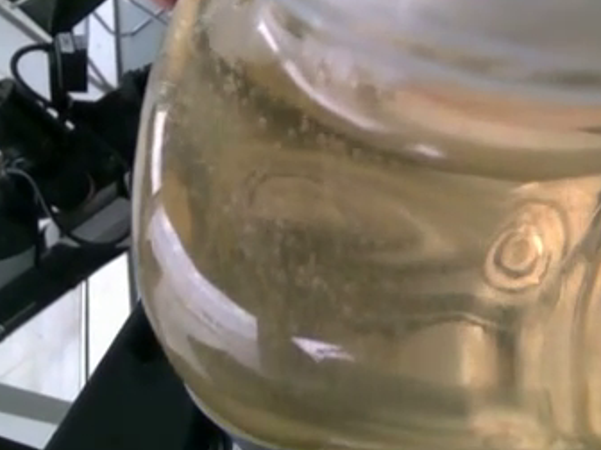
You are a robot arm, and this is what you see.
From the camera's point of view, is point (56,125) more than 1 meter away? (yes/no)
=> no
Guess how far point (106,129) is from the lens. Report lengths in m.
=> The camera is 0.490 meters from point (106,129).
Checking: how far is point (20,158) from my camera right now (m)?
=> It's roughly 0.471 meters from the lens.
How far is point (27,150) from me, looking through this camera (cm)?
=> It's roughly 46.5 centimeters from the lens.
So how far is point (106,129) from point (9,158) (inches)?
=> Approximately 2.9 inches.
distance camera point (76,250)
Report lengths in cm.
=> About 52.1 centimeters from the camera.
